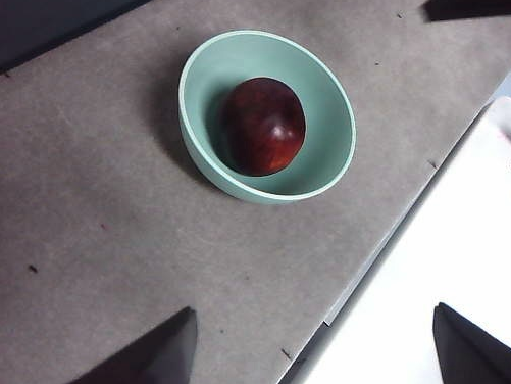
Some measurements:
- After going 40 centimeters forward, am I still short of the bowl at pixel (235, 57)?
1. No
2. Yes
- 1
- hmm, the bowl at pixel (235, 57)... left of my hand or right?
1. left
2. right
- 1
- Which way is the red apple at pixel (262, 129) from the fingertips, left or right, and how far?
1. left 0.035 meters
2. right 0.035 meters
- 1
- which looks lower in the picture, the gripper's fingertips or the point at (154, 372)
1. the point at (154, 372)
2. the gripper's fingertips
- 1
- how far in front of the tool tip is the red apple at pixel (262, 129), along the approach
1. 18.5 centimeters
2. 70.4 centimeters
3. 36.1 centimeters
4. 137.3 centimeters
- 1
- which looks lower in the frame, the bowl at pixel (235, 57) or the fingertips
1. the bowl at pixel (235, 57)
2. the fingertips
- 2
